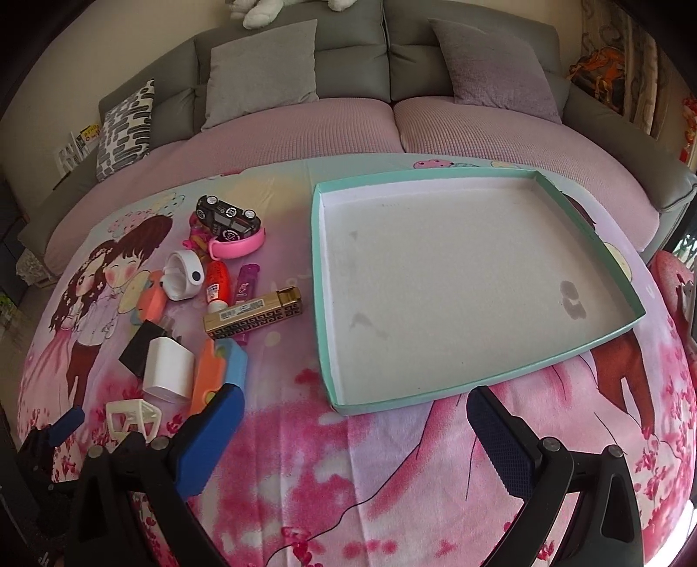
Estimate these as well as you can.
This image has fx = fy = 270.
The distance from the camera to the point at [202, 311] comes out to 9 inches.
From the viewpoint of this photo, the point at [459, 342] is 7 inches away.
Along the camera's viewing axis, the point at [553, 286] is 8 inches out.
From the viewpoint of this photo, the point at [522, 116] is 20 inches away.
The point at [312, 381] and the point at [492, 238] differ in depth, and the closer of them is the point at [312, 381].
From the lens, the point at [424, 161] is about 13 inches away.
The point at [202, 311] and the point at [522, 116] are 35 inches apart.
Between the point at [459, 342] and the point at [492, 238], the distance is 5 inches.
